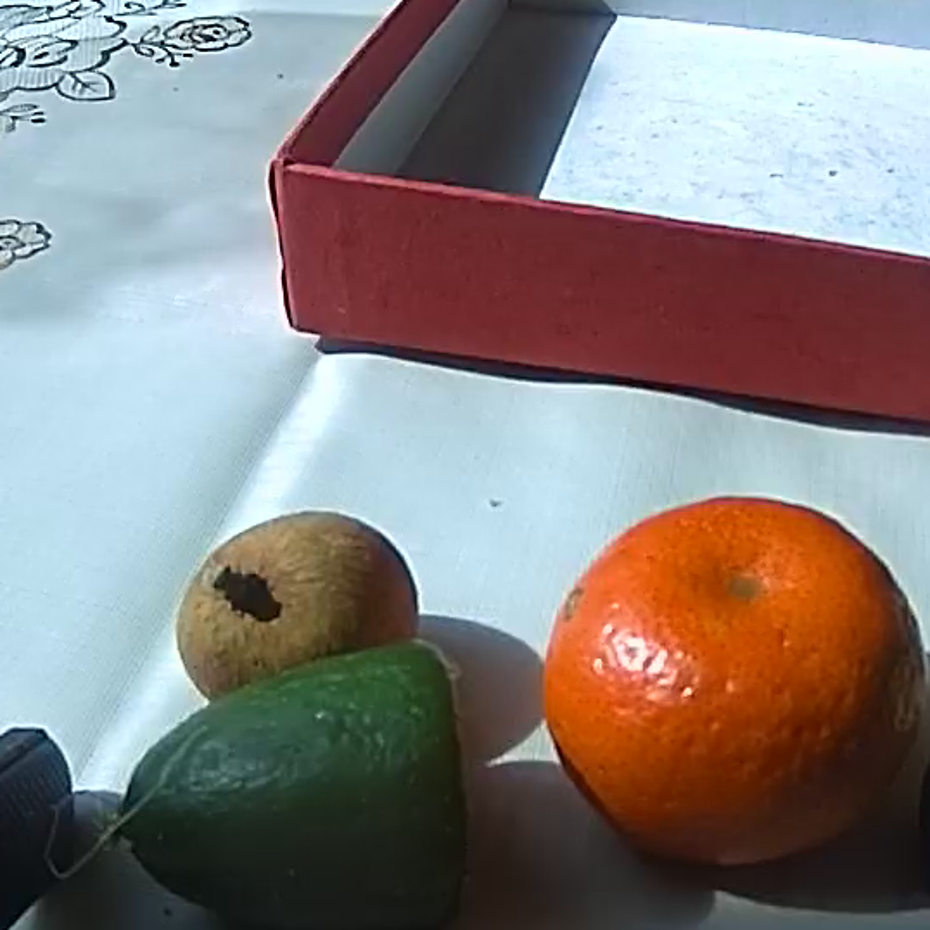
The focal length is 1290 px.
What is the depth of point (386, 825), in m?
0.126
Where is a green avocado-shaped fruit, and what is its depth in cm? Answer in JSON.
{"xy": [306, 806], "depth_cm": 12.6}
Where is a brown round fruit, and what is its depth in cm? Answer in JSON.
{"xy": [296, 586], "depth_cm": 15.2}
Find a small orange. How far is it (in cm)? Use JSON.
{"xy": [738, 666], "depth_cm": 13.3}
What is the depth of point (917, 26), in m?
0.341
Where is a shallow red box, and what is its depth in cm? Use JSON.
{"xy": [585, 33], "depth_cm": 34.6}
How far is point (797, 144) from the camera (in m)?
0.293
